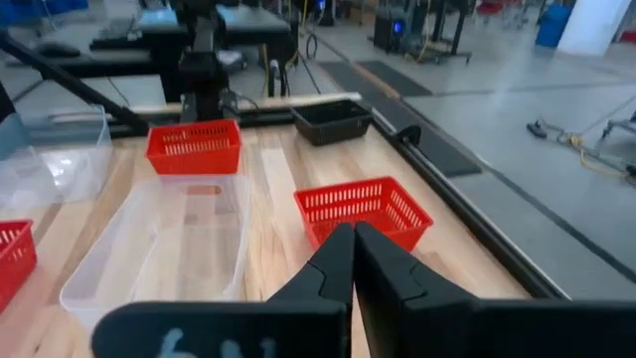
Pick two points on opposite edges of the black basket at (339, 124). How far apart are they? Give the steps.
Physical size ≈ 16.3 cm
Edges: (296, 128), (371, 116)
Size in pixels = √((371 − 296)² + (128 − 116)²) = 76 px
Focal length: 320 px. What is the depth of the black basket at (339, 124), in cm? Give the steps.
Distance = focal length × physical size / size in pixels = 320 × 16.3 / 76 = 68.6 cm
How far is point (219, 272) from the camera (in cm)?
39.2
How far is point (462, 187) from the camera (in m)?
2.050
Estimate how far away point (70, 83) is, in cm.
58.5
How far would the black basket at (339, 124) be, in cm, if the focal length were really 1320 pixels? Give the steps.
Distance = focal length × physical size / size in pixels = 1320 × 16.3 / 76 = 283.1 cm
